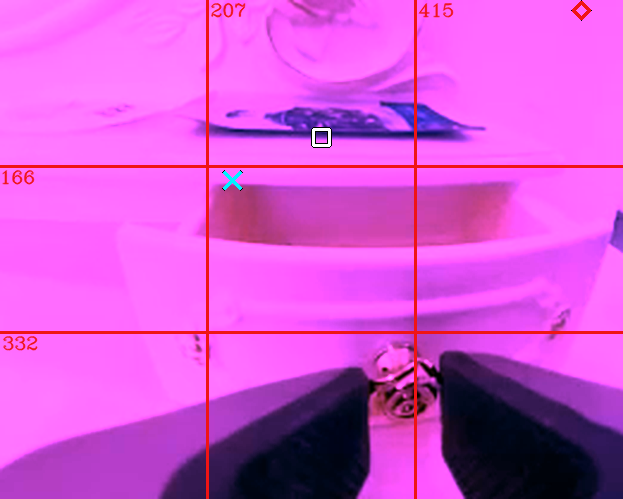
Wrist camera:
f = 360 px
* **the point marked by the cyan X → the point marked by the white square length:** 0.044m
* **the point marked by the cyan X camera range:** 0.136m
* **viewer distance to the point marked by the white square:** 0.154m
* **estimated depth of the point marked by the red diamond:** 0.240m
